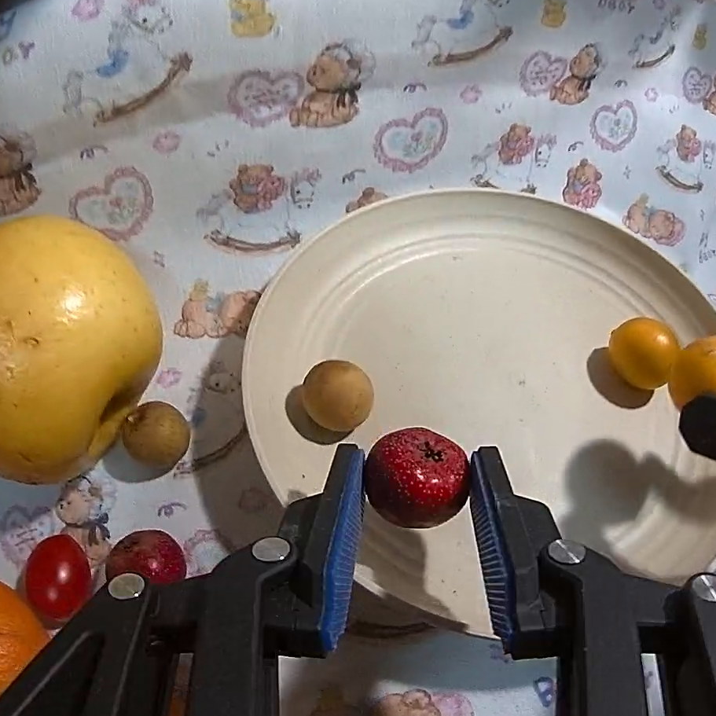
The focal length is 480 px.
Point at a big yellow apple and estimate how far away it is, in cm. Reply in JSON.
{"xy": [36, 336], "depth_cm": 9.6}
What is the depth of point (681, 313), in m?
0.199
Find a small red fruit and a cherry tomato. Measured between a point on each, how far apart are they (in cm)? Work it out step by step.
Small red fruit: at (416, 471), depth: about 11.1 cm
Cherry tomato: at (58, 570), depth: about 10.6 cm
Gap across the image: about 11.7 cm
Depth gap = 11.1 - 10.6 = 0.5 cm
Distance = sqrt(gap across the image^2 + depth gap^2) = sqrt(11.7^2 + 0.5^2) = 11.7 cm
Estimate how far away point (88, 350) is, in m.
0.108
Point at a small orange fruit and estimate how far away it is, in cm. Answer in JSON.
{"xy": [709, 365], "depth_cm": 12.3}
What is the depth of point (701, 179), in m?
0.271
